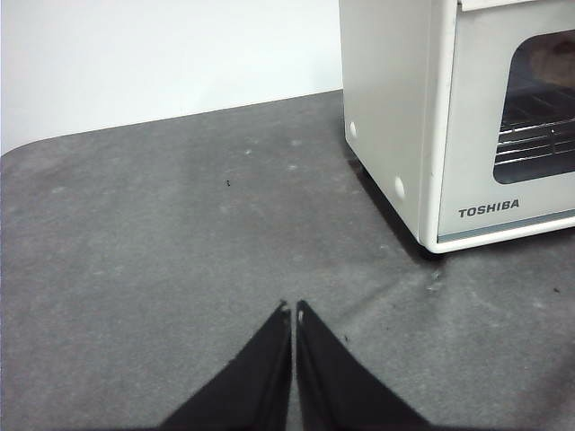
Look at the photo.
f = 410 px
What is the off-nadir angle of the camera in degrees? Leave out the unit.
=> 58
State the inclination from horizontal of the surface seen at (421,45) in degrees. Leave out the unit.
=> 89
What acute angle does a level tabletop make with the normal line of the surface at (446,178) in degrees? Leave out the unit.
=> 2
